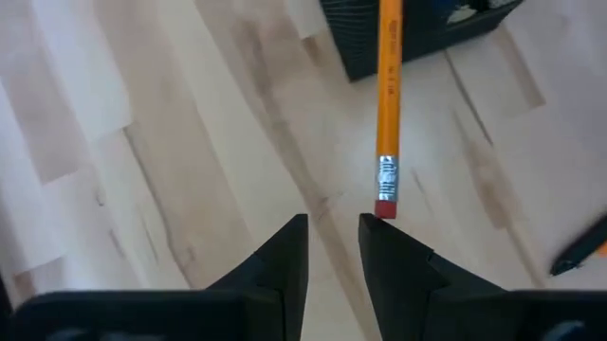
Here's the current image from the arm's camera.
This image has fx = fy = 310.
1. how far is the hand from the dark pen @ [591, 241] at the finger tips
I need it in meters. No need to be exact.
The fingertips are 0.20 meters from the dark pen @ [591, 241].
